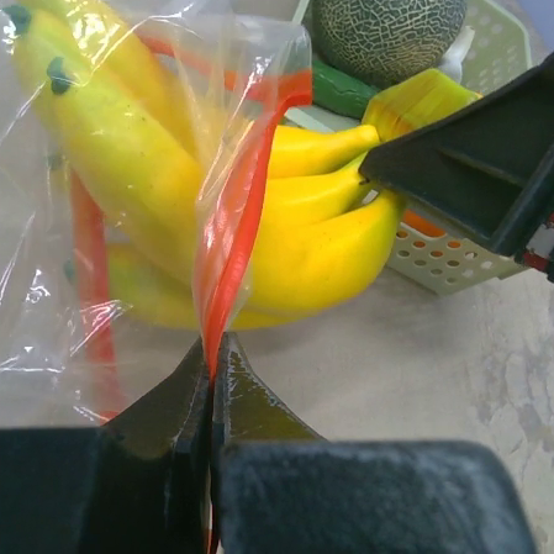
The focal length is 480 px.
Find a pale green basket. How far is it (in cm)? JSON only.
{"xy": [448, 264], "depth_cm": 32.1}
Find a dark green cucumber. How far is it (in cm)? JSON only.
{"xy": [338, 91], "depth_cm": 36.8}
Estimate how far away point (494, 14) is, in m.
0.433
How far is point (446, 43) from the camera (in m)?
0.349
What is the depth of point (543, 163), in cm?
15.0
